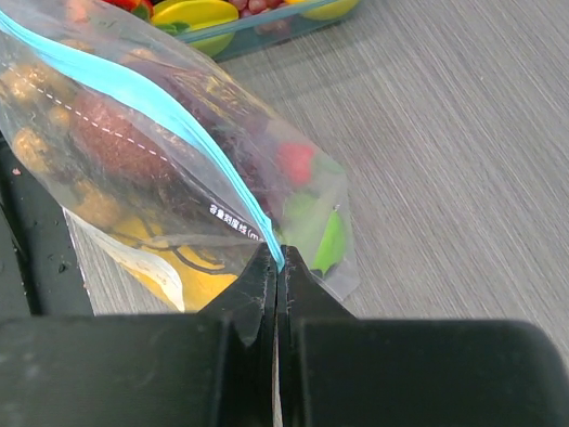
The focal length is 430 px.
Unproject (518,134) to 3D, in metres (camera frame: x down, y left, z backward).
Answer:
(-0.081, -0.241, -0.430)

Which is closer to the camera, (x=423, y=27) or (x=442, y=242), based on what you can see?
(x=442, y=242)

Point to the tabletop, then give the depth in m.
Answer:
(480, 162), 0.414 m

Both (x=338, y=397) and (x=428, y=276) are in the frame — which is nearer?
(x=338, y=397)

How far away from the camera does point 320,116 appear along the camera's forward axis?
0.414 meters

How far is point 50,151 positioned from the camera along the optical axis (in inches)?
8.09

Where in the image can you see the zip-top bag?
(209, 179)

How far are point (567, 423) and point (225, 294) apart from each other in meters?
0.075

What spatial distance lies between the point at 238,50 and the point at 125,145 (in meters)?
0.275

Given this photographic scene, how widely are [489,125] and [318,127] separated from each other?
179 mm

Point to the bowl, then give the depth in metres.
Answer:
(296,27), 0.421 metres

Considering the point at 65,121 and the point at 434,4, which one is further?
the point at 434,4

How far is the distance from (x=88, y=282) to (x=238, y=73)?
239 millimetres

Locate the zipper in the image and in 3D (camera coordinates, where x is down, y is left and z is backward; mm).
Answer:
(123, 87), at (-47, 59, -155)

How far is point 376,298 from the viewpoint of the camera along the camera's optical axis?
358 mm

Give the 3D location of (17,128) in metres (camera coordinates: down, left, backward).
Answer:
(-0.043, 0.134, -0.212)

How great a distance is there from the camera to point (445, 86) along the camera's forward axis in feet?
1.450

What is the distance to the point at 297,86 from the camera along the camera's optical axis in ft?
1.390

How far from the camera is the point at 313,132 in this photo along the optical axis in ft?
1.333

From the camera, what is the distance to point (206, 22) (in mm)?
386

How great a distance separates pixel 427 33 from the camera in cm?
46.5
